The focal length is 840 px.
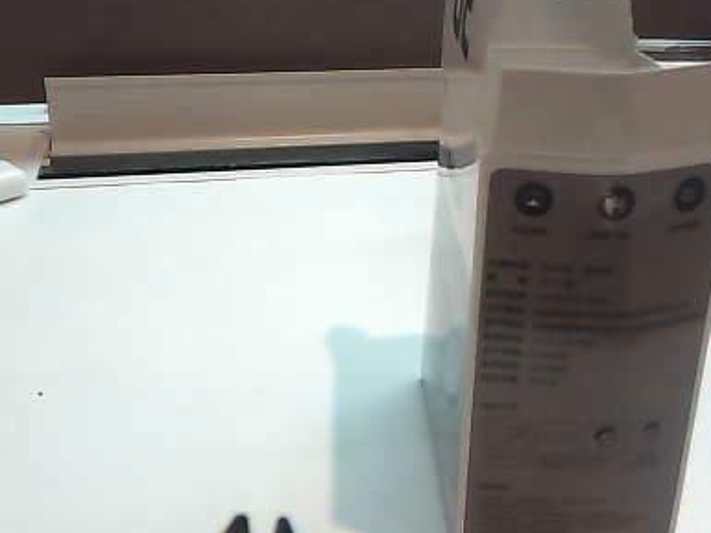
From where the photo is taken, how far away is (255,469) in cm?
35.9

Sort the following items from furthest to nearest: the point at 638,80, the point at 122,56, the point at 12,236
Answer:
1. the point at 122,56
2. the point at 12,236
3. the point at 638,80

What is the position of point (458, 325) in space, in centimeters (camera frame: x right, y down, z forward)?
(3.5, 2.0, 28.5)

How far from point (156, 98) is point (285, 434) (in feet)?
1.37

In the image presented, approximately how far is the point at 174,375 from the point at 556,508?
20.0 centimetres

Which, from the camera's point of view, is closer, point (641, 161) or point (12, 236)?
point (641, 161)

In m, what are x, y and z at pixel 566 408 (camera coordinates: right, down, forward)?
(0.068, 0.046, 0.276)

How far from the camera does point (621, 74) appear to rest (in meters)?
0.22

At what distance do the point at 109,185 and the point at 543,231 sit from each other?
0.45 meters

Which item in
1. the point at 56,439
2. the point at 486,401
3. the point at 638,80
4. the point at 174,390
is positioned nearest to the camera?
the point at 638,80

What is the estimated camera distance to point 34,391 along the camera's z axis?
1.313ft

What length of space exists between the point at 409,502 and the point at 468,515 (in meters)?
0.05

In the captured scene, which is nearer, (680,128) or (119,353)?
(680,128)

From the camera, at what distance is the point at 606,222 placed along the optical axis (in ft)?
0.80

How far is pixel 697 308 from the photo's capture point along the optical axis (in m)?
0.26

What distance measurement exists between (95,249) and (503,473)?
33.4 centimetres

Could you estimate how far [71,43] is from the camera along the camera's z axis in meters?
0.70

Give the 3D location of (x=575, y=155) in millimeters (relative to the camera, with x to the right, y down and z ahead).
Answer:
(61, -31, 232)

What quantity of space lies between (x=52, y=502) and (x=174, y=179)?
34.2 cm

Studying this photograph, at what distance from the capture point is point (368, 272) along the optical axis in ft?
1.70

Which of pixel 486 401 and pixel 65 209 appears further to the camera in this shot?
pixel 65 209

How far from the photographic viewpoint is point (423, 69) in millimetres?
752

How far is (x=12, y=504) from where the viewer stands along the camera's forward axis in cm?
33.8
